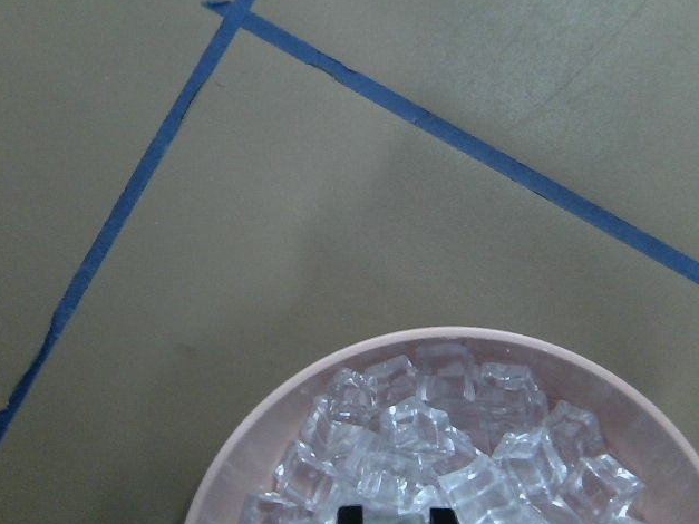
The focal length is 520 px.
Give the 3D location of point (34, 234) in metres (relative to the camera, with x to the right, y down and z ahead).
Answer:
(-0.176, -0.015, 0.289)

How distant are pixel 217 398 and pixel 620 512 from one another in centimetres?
20.0

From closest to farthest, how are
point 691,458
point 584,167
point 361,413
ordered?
point 691,458 → point 361,413 → point 584,167

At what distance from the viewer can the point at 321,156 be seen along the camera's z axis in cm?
28.0

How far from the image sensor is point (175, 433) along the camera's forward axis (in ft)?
0.931

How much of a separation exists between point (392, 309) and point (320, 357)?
47mm

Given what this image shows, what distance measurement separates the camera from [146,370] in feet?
0.934

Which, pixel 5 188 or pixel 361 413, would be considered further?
pixel 5 188

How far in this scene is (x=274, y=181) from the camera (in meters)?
0.282

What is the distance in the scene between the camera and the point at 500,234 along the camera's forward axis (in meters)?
0.275

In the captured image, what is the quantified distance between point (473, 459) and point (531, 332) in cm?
8.4

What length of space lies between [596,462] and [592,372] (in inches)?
2.64

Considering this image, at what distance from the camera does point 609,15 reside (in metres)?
0.272

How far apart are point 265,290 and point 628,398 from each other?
17.9 cm

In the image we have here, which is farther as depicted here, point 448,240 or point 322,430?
point 448,240

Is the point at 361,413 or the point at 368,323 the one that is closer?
the point at 361,413

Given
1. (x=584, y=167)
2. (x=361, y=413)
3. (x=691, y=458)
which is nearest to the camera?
(x=691, y=458)

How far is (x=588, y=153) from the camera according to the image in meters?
0.273

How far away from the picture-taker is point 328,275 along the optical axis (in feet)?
0.918

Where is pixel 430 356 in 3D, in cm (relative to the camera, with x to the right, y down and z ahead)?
(3.4, 4.0, 21.7)

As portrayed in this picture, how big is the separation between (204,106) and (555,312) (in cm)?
22.0

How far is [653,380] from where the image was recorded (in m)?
0.271

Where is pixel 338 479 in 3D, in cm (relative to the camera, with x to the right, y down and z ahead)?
(-0.5, 9.6, 22.7)
